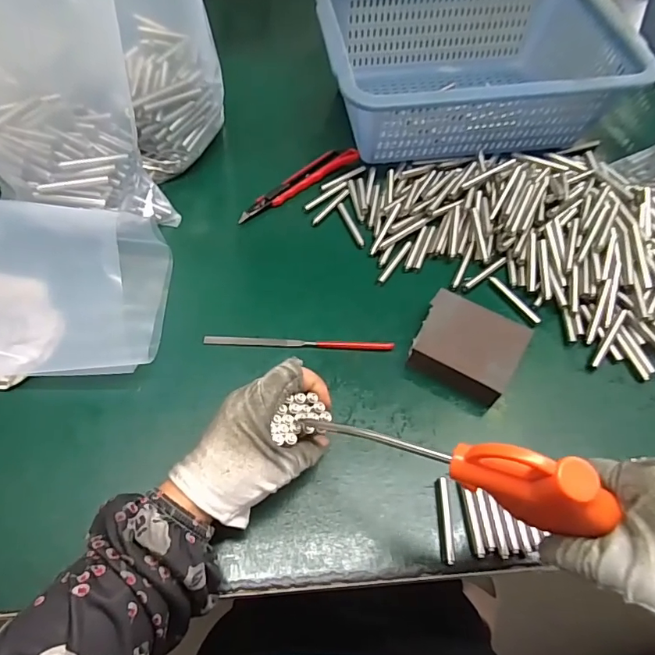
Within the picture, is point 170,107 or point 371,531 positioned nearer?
point 371,531

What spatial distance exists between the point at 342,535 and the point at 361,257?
26.0 cm

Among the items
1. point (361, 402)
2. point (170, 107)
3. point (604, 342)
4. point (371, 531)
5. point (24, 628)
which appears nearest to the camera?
point (24, 628)

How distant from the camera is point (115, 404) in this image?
36.2 cm

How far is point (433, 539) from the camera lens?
12.87 inches

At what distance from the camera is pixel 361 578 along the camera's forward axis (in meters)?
0.308

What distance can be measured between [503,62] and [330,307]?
1.487ft

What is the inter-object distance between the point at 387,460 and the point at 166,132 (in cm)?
37.5

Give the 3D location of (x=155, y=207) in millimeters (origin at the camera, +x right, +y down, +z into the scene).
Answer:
(-172, -118, 476)

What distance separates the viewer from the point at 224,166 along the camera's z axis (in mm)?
595

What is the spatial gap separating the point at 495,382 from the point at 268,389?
0.183 metres

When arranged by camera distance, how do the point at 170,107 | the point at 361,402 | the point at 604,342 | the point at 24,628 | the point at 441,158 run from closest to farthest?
the point at 24,628
the point at 361,402
the point at 604,342
the point at 170,107
the point at 441,158

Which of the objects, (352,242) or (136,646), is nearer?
(136,646)

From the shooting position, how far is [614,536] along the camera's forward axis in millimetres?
211

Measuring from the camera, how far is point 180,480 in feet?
0.933

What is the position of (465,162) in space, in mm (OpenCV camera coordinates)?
(146, -174, 544)

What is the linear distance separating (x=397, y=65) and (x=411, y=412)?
484mm

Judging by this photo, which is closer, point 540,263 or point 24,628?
point 24,628

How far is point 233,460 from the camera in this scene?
0.948 feet

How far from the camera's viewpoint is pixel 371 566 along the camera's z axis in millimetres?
312

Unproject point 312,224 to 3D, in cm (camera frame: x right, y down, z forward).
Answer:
(-1.6, -10.2, 49.4)

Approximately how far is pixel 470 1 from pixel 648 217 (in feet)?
1.163

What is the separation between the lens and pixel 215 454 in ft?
0.952
